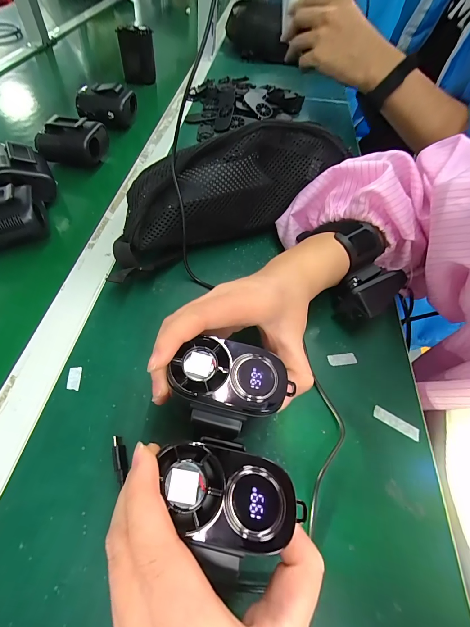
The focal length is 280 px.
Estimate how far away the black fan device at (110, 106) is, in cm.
45.3
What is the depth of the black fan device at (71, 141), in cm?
39.0
